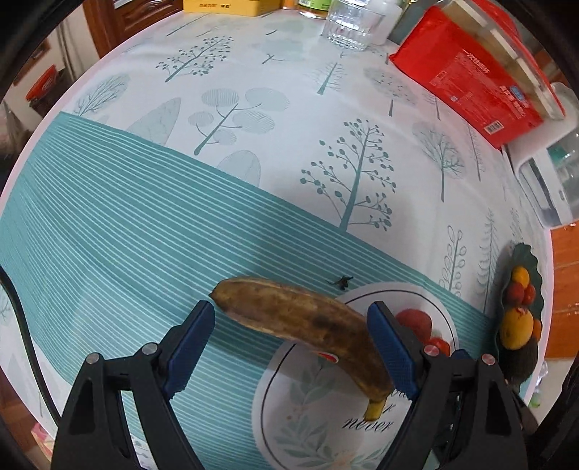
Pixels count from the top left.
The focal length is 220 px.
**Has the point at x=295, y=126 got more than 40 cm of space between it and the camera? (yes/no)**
No.

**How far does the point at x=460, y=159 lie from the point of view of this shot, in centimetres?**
Roughly 21.8 cm.

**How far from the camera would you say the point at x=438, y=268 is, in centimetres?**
Roughly 17.1 cm.

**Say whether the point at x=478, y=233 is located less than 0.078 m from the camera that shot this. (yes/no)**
No.

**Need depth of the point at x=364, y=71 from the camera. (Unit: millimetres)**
Roughly 222 mm.

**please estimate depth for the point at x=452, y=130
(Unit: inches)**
Roughly 9.2 in.

